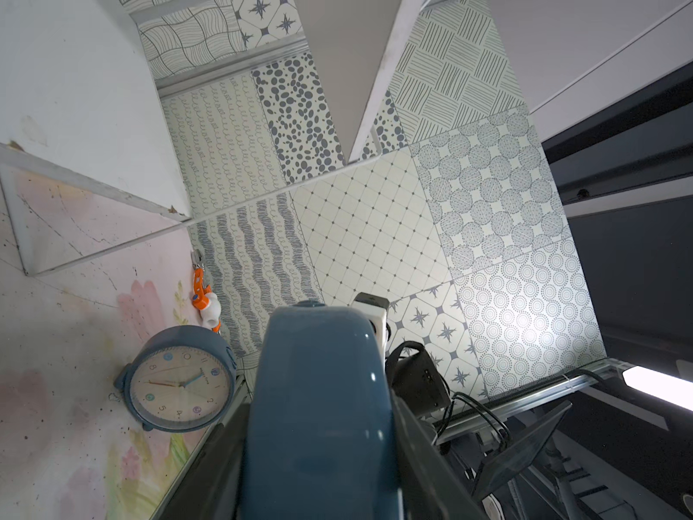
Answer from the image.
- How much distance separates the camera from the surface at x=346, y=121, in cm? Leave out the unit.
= 24.1
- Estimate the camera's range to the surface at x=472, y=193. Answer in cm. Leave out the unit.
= 80.8
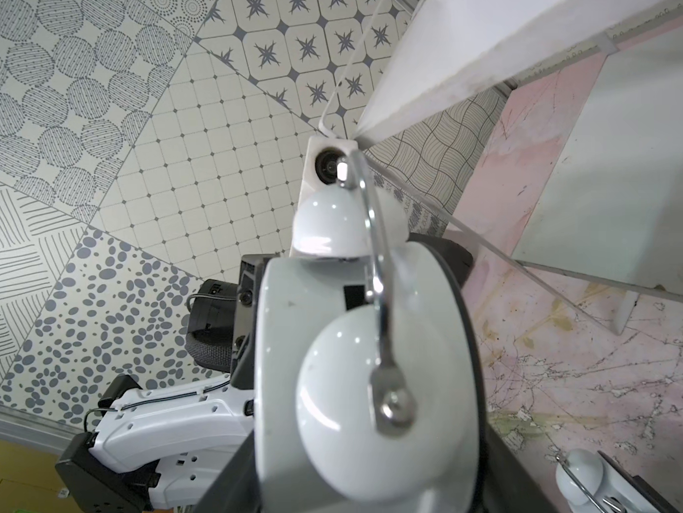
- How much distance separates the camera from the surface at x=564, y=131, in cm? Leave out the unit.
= 51.6
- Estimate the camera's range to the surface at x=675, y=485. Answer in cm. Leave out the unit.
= 24.5
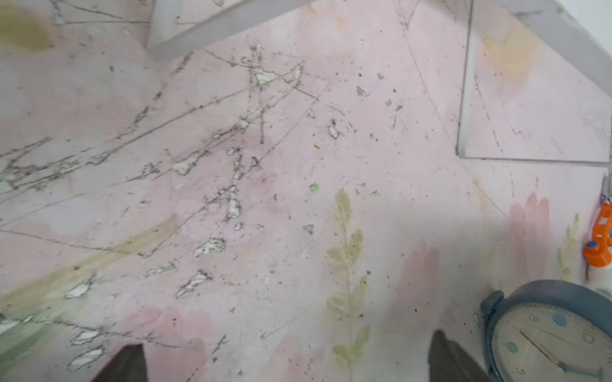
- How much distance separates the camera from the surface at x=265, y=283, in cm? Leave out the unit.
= 24.8
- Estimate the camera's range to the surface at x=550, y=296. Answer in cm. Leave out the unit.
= 36.0
